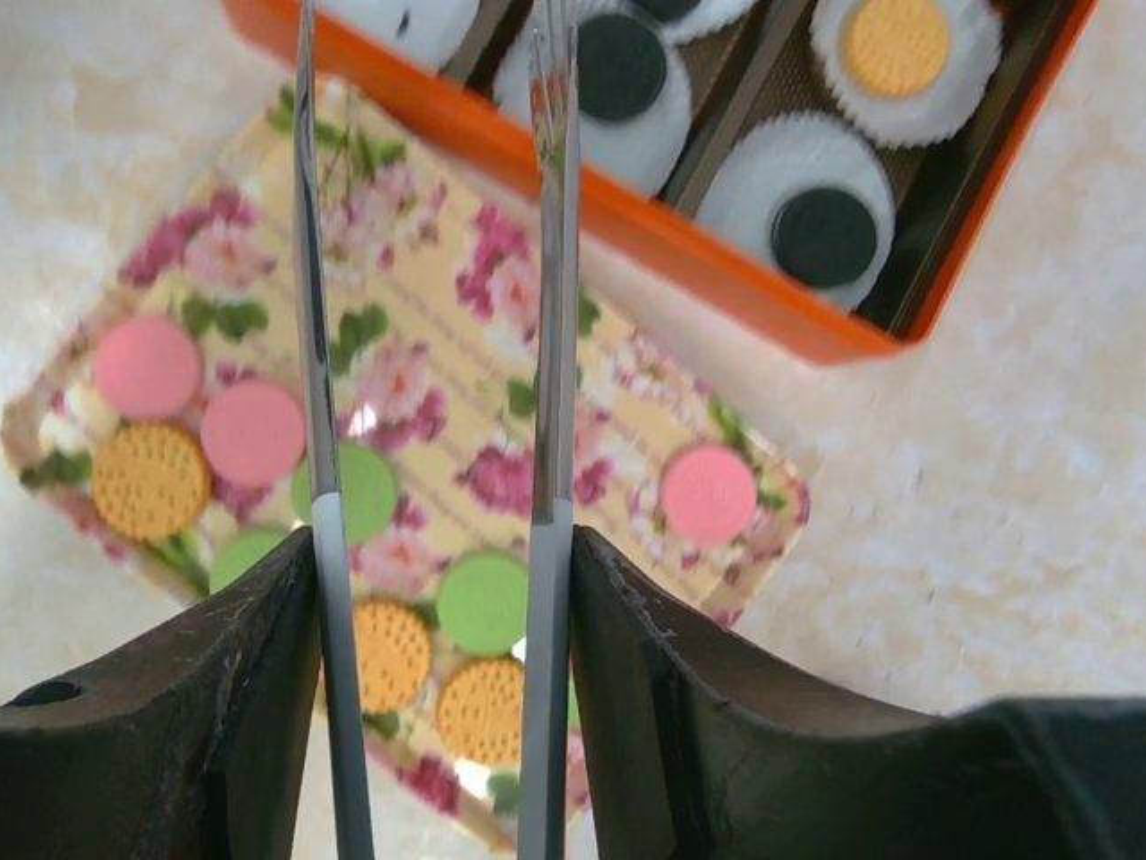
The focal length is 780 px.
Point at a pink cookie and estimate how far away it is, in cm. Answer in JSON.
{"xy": [149, 353], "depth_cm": 32.4}
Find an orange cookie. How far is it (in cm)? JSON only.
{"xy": [149, 482], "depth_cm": 32.0}
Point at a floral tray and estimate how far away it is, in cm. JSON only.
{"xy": [428, 251], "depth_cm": 34.0}
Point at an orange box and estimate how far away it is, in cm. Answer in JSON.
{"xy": [444, 111], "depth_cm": 29.8}
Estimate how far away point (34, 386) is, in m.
0.316
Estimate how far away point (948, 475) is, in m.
0.365
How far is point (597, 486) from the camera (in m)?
0.345
